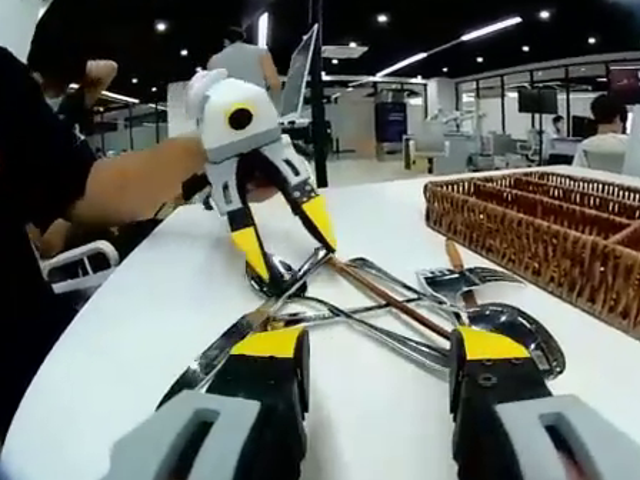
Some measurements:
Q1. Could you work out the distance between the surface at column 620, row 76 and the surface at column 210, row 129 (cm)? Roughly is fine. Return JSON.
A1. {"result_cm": 329}

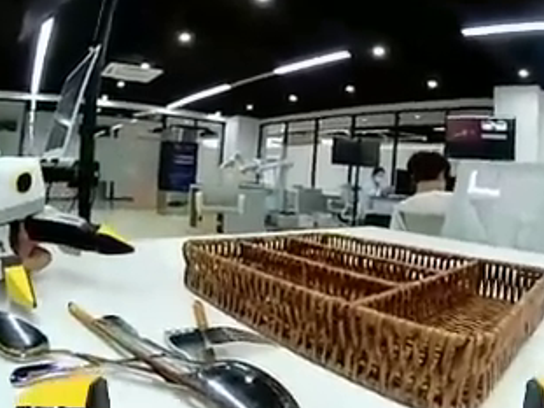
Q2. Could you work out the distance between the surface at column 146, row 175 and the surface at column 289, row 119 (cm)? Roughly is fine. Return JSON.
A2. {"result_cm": 246}

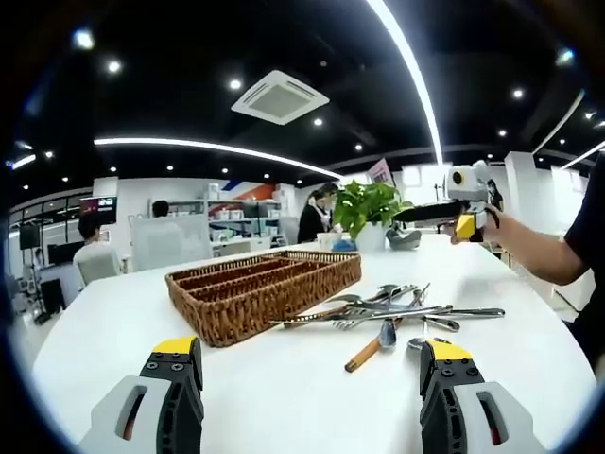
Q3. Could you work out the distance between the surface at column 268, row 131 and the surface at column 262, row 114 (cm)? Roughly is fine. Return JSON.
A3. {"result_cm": 86}

